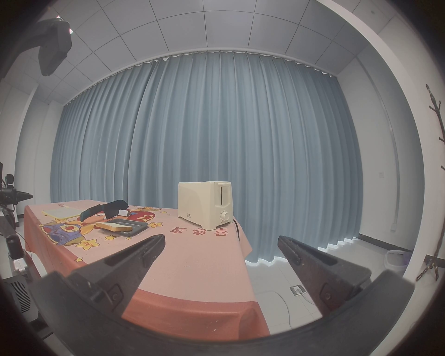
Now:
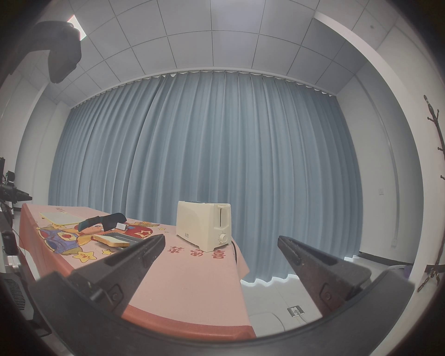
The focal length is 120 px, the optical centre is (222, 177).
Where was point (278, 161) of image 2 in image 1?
[278, 142]
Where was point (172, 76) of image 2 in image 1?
[165, 60]
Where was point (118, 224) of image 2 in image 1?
[120, 211]
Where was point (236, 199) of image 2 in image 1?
[237, 181]
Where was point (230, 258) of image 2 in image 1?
[233, 236]
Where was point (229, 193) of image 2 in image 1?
[230, 174]
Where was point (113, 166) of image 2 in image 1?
[111, 156]
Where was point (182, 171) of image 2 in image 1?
[181, 155]
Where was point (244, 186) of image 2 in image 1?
[244, 167]
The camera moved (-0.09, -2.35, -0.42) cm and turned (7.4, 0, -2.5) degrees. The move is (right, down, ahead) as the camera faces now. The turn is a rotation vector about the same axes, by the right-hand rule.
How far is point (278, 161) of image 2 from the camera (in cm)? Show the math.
In image 1: (278, 142)
Lens distortion: too large to triangulate
Estimated depth ≈ 125.2 cm
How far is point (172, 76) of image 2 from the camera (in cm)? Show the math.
In image 1: (165, 60)
Lens distortion: too large to triangulate
Estimated depth ≈ 154.2 cm
